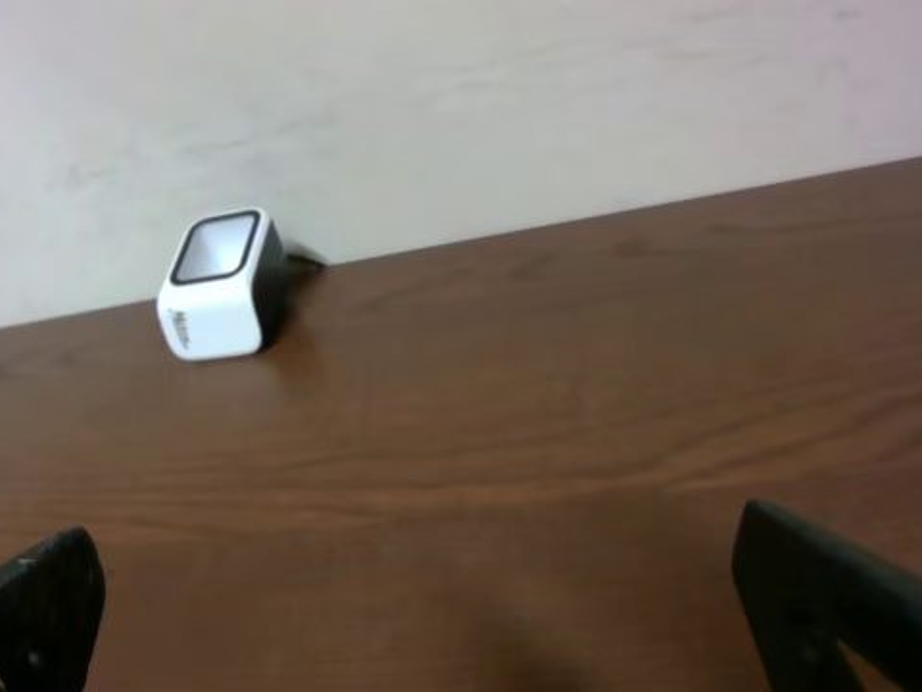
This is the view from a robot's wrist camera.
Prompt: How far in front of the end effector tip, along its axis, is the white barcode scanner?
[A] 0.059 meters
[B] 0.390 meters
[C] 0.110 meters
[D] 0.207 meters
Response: B

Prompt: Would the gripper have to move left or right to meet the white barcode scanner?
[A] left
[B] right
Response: A

